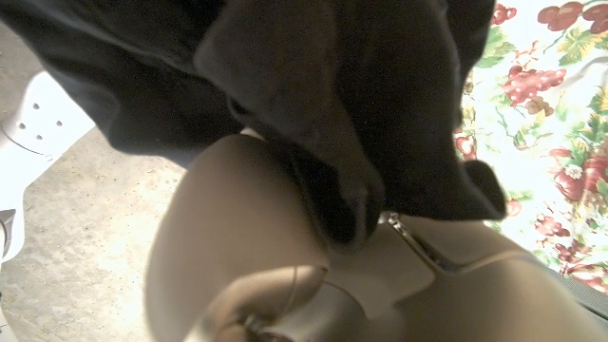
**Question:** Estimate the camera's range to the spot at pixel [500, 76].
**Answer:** The depth is 49.7 cm.

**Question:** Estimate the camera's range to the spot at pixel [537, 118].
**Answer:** The depth is 48.8 cm.

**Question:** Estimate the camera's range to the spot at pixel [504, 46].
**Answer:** The depth is 46.7 cm.

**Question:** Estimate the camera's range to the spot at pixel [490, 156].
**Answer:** The depth is 58.8 cm.

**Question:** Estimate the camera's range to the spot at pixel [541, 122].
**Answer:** The depth is 48.7 cm.

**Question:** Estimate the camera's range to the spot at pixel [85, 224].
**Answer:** The depth is 65.6 cm.

